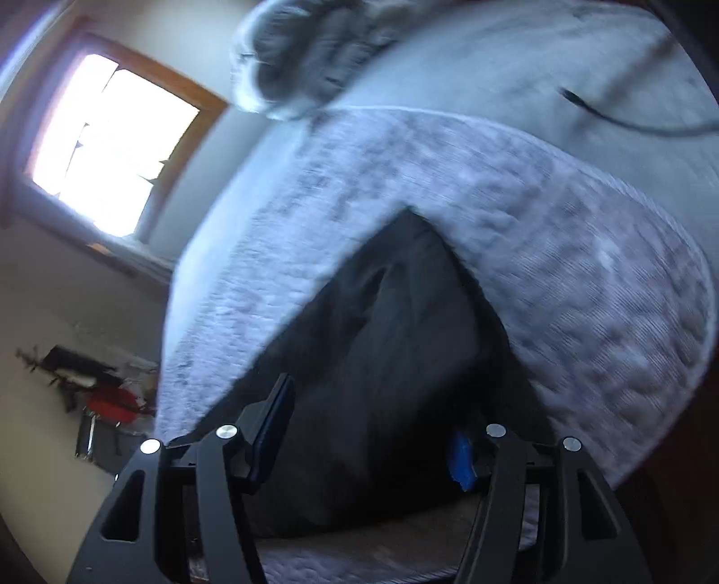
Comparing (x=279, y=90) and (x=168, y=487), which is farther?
(x=279, y=90)

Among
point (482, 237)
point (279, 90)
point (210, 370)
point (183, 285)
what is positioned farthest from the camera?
point (183, 285)

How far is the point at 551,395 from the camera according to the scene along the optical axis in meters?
0.12

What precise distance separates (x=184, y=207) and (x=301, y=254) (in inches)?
77.45

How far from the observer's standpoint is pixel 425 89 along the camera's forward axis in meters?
0.32

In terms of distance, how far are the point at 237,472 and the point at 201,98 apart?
221.9 cm

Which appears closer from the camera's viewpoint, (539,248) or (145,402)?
(539,248)

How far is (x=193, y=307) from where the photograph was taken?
853 mm

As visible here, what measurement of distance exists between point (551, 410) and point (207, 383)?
59.4 cm

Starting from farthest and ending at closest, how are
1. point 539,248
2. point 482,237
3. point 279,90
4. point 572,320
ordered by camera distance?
point 279,90, point 482,237, point 539,248, point 572,320

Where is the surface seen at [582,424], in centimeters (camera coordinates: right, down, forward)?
(11.7, 6.3, 10.1)

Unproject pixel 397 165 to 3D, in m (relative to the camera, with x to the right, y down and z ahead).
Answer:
(0.043, -0.160, 0.288)

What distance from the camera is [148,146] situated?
1.37 metres

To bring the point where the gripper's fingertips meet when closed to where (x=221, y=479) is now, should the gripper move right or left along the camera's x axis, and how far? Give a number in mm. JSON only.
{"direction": "left", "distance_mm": 36}

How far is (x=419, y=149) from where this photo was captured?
0.882 feet

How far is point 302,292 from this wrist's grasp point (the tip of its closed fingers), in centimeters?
23.9

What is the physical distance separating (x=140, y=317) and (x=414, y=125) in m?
2.77

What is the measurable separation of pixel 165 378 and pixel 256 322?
726 mm

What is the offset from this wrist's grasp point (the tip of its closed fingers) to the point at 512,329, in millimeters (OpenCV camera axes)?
(91, -22, 20)

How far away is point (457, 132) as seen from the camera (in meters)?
0.24

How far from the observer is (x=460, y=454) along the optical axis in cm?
7.4

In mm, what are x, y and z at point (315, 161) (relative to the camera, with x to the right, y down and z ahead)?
(-88, -285, 492)

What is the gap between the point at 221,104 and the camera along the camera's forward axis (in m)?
1.39

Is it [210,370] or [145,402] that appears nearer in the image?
[210,370]

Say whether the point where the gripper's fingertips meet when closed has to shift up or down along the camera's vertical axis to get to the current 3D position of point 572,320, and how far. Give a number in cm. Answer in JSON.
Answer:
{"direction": "up", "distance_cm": 2.8}

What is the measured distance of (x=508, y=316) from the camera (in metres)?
0.15

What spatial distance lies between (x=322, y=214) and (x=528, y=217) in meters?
0.29
